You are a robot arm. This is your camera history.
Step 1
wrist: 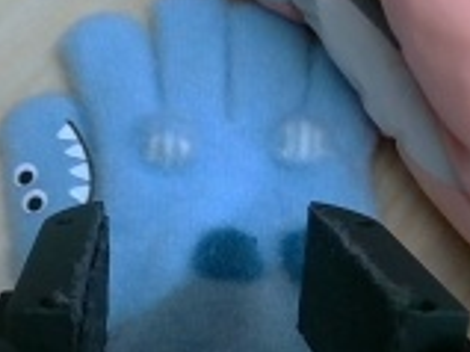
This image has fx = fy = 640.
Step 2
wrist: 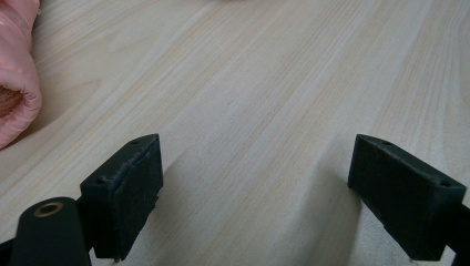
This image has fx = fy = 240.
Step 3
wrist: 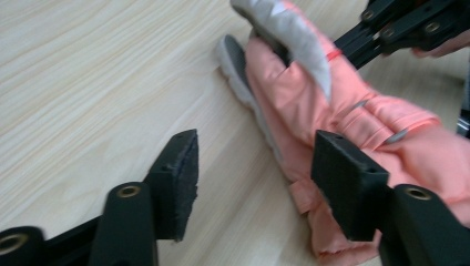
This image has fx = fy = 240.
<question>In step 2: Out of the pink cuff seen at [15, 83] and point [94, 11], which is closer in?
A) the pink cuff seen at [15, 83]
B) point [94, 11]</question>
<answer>A) the pink cuff seen at [15, 83]</answer>
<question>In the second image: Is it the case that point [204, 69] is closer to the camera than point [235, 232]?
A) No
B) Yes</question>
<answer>A) No</answer>
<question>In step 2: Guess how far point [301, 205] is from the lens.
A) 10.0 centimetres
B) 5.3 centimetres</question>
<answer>A) 10.0 centimetres</answer>
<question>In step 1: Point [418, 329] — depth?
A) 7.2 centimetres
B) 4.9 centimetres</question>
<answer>A) 7.2 centimetres</answer>
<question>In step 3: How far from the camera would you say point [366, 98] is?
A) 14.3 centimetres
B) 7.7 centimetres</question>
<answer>A) 14.3 centimetres</answer>
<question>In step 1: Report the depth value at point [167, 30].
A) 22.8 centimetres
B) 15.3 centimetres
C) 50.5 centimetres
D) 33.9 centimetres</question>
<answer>B) 15.3 centimetres</answer>
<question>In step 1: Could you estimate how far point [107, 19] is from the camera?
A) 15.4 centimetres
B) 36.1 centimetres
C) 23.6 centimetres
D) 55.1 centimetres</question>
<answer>A) 15.4 centimetres</answer>
